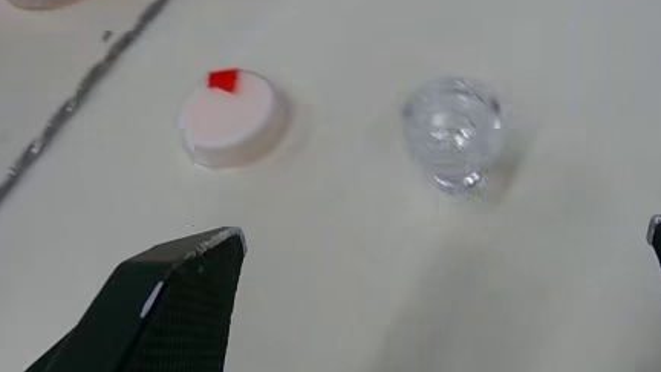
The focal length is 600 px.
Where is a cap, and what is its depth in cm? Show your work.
Location: (227, 120)
Edge pixels: (196, 162), (266, 80)
Apparent span = √((266 − 196)² + (162 − 80)²) = 108 px
Actual span ≈ 3.9 cm
Depth = focal length × actual span ÷ apparent span = 600 × 3.9 ÷ 108 = 21.7 cm
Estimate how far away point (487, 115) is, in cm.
19.3
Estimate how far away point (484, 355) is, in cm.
15.5
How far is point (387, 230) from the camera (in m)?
0.18
